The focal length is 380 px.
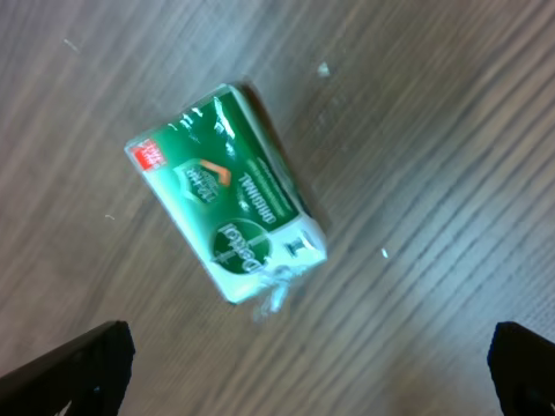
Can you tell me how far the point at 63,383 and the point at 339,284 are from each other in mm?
153

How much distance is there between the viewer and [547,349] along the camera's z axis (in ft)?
0.230

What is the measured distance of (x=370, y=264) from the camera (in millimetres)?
202

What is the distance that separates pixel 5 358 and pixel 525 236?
1.011ft

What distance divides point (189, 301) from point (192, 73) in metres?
0.122

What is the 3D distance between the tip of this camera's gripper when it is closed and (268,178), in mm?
83

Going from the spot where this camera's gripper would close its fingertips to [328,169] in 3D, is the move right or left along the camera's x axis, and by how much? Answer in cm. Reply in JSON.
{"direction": "right", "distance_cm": 1.9}

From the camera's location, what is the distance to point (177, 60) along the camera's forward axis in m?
0.173

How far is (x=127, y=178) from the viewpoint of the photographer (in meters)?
0.194

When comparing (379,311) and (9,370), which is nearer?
(379,311)

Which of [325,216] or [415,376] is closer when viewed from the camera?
[325,216]

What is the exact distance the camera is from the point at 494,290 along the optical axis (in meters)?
0.203

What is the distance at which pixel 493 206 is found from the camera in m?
0.187

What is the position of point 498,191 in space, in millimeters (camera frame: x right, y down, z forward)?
(114, -9, 184)

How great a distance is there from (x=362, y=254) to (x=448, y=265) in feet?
0.158

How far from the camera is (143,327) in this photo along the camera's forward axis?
223 millimetres

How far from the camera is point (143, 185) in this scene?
0.637 feet

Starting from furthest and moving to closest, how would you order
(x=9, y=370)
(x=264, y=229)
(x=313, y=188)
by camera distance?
(x=9, y=370) → (x=313, y=188) → (x=264, y=229)

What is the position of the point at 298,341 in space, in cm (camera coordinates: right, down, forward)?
(1.3, 7.9, 22.1)

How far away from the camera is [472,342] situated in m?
0.215

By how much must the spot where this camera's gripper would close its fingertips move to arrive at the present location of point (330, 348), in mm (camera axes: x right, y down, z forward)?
(25, 49, 127)

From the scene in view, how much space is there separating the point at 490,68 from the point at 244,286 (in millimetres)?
153

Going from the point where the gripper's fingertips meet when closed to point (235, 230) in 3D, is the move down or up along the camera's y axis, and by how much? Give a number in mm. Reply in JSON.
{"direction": "up", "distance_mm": 25}

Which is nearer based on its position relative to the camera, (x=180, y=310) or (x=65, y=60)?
(x=65, y=60)

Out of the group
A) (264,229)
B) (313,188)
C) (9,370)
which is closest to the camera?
(264,229)

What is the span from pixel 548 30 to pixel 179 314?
23.5 cm

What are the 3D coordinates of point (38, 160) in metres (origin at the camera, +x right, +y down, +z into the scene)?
(-0.117, -0.024, 0.193)
